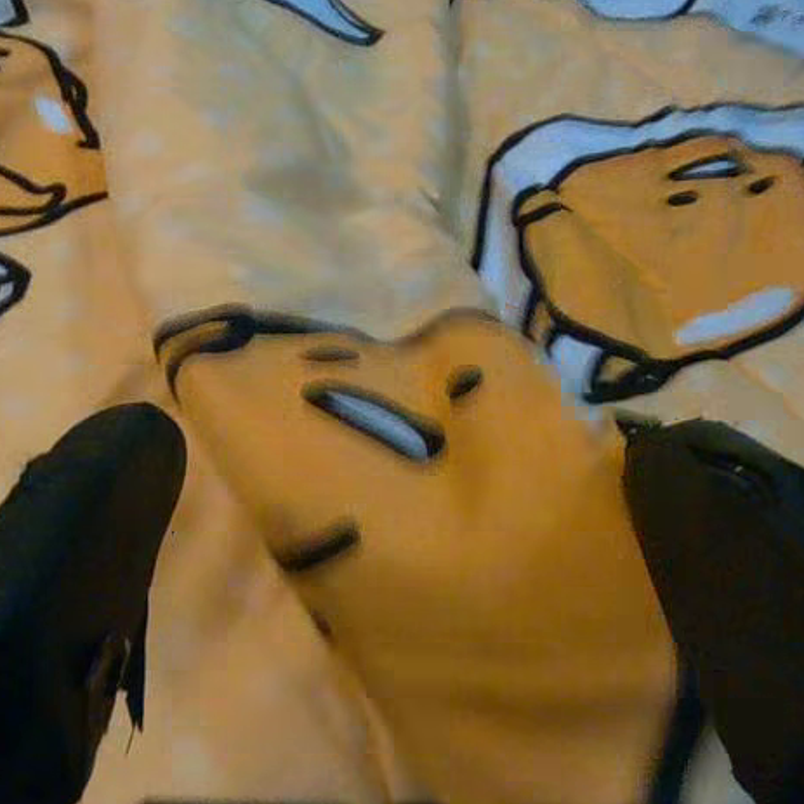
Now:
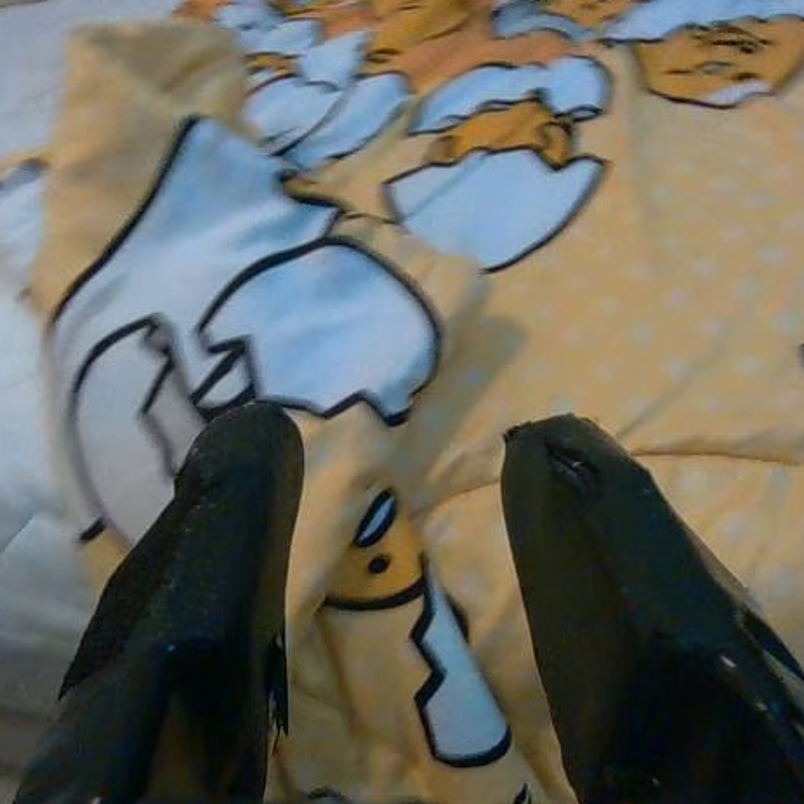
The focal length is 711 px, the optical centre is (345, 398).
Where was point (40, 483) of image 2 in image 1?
out of view
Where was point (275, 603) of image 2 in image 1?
on the gripper
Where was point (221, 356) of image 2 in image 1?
out of view
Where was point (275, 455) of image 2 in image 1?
on the gripper
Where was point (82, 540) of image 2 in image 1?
out of view
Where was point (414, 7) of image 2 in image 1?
out of view
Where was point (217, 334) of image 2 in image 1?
out of view
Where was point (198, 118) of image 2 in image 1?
out of view
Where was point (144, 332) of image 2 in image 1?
out of view
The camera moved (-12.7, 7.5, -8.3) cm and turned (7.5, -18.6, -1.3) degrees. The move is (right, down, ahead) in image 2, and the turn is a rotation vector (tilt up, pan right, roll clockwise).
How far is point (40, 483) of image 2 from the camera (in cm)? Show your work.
Same point in image 1: out of view, so can't triangulate
Estimated depth ≈ 40.9 cm
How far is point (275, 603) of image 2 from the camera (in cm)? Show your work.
Same point in image 1: it moves with the camera, so can't triangulate
Estimated depth ≈ 7.4 cm
